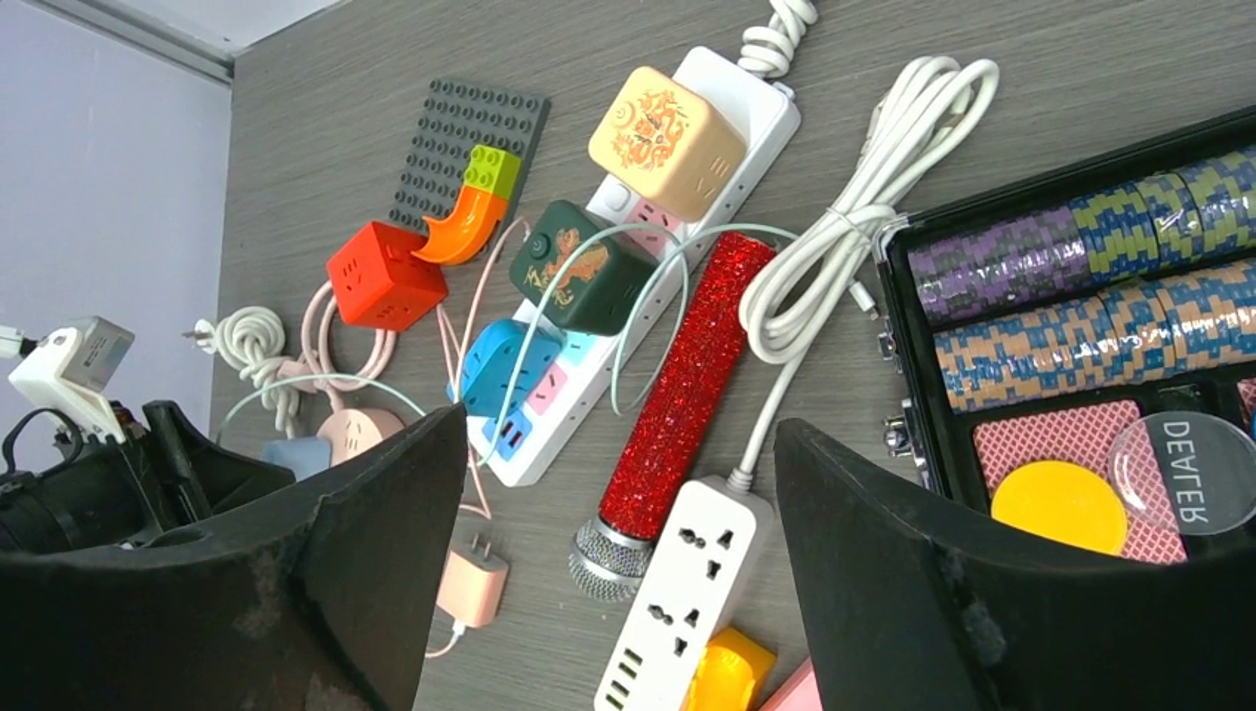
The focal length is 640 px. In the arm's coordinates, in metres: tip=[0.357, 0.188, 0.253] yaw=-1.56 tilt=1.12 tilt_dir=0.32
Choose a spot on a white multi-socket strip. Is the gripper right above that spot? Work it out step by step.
White multi-socket strip: at (708, 548)
Spot straight below the gripper: (851, 445)
Error right in the image ≈ -0.074 m
Error up in the image ≈ -0.057 m
Image right, in the arm's axes = (cos(yaw), sin(yaw)) = (cos(-1.56), sin(-1.56)) = (0.011, -1.000)
Image up, in the arm's axes = (-sin(yaw), cos(yaw)) = (1.000, 0.011)
Move = error right × image right + error up × image up = -0.074 × (0.011, -1.000) + (-0.057) × (1.000, 0.011) = (-0.058, 0.073) m
Target = tip + move = (0.357, 0.188) + (-0.058, 0.073) = (0.299, 0.261) m
Distance to move = √((-0.058)² + 0.073²) = 0.093 m
Lined up (within 0.02 m)? 0.093 ≥ 0.02, so no
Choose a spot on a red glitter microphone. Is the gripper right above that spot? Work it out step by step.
Red glitter microphone: at (612, 544)
Spot straight below the gripper: (851, 445)
Error right in the image ≈ -0.127 m
Error up in the image ≈ -0.058 m
Image right, in the arm's axes = (cos(yaw), sin(yaw)) = (cos(-1.56), sin(-1.56)) = (0.011, -1.000)
Image up, in the arm's axes = (-sin(yaw), cos(yaw)) = (1.000, 0.011)
Move = error right × image right + error up × image up = -0.127 × (0.011, -1.000) + (-0.058) × (1.000, 0.011) = (-0.059, 0.126) m
Target = tip + move = (0.357, 0.188) + (-0.059, 0.126) = (0.298, 0.314) m
Distance to move = √((-0.059)² + 0.126²) = 0.139 m
Lined up (within 0.02 m)? 0.139 ≥ 0.02, so no
